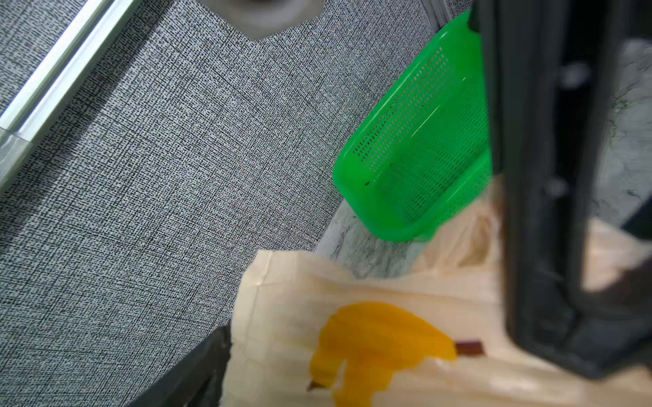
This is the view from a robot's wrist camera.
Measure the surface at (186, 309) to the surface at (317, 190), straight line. Roughly 14.2 in in a straight line.
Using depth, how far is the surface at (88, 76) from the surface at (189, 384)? Roughly 17.5 in.
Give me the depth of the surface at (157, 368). Its depth is about 18.0 in.
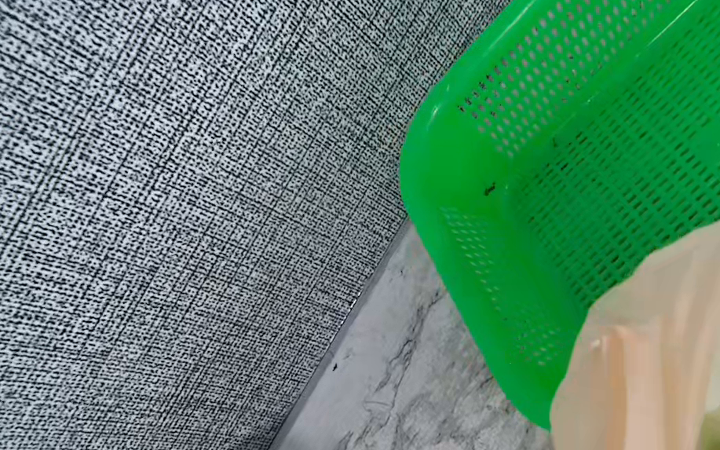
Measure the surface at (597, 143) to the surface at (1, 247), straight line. Roughly 15.7 in in a straight line.
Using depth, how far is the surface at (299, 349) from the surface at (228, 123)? Roughly 8.4 in.
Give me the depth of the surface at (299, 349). Its depth is about 20.9 in.
